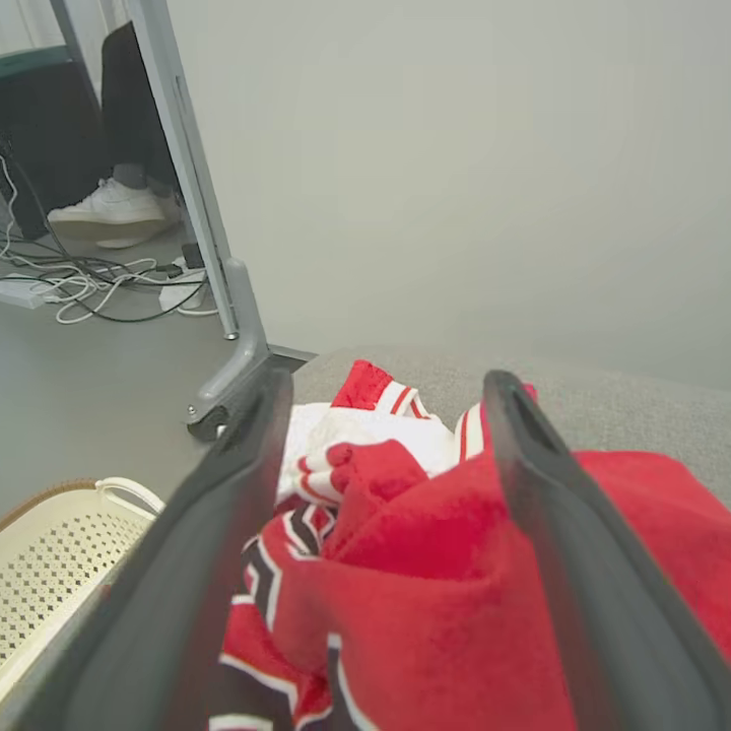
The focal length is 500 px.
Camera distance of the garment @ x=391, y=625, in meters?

0.090

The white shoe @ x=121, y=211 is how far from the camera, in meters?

1.273

